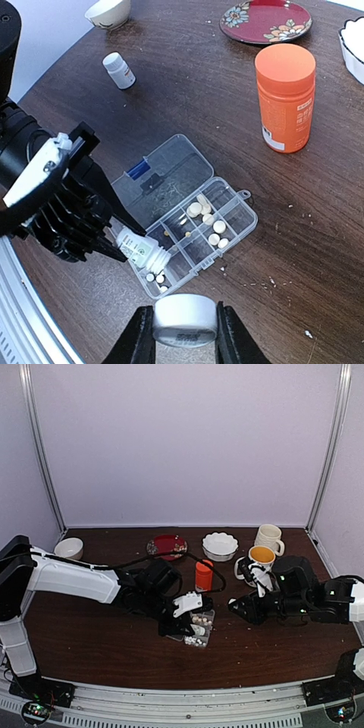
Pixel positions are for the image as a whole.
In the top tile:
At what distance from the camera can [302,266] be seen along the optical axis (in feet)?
0.690

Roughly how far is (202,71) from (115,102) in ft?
0.483

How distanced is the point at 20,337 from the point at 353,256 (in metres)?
0.414

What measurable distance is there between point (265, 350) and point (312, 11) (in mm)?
522

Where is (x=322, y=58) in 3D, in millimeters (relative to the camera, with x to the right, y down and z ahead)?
(205, -180, 305)

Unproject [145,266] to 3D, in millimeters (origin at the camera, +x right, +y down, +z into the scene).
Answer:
(-31, 72, 211)

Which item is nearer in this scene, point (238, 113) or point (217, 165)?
point (217, 165)

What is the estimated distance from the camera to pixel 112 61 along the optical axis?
35.5 cm

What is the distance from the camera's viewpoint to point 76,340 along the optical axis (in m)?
0.241

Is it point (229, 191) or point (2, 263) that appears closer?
point (229, 191)

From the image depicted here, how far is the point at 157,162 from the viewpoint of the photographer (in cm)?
29.8

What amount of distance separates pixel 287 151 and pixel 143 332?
23.9cm

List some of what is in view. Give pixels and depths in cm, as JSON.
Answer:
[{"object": "orange bottle", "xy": [284, 97], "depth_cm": 19.0}]

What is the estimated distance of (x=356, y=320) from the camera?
0.171 m

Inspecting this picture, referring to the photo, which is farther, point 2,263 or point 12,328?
point 2,263

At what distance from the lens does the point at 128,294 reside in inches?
9.87

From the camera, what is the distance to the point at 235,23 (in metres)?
0.384

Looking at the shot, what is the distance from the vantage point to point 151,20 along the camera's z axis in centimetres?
49.7
